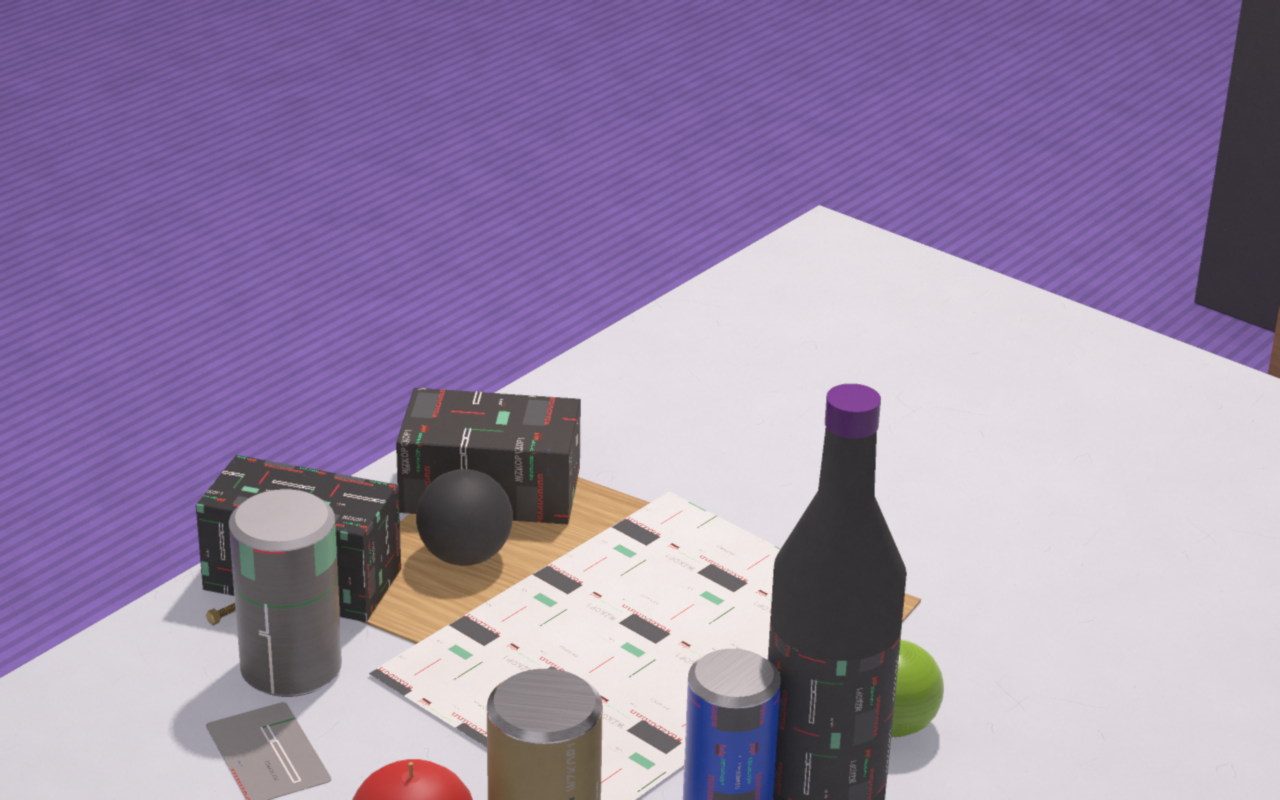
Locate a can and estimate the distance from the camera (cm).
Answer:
(286, 592), 155.8 cm

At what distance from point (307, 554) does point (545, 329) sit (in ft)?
6.27

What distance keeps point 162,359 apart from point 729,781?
2.07m

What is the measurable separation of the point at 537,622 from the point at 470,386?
165.6 cm

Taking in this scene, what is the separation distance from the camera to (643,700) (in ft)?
5.27

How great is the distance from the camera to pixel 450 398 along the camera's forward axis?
5.914 feet

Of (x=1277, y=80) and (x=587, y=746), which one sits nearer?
(x=587, y=746)

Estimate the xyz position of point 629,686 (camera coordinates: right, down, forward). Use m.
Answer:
(-0.007, 0.186, 1.619)

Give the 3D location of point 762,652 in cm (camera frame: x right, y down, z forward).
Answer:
(8.1, 16.7, 165.3)

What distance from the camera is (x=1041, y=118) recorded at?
13.372 feet

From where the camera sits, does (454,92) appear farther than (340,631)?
Yes

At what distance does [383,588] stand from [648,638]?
0.18 metres

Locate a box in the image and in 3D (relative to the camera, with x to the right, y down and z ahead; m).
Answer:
(493,447), at (-0.103, 0.033, 1.748)

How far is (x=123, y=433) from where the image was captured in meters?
3.20

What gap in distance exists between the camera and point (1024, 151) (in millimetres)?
3968

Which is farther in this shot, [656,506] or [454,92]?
[454,92]

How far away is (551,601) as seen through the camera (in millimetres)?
1696

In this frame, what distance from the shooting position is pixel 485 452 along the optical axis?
1749 mm

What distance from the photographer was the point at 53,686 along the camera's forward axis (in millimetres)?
1610
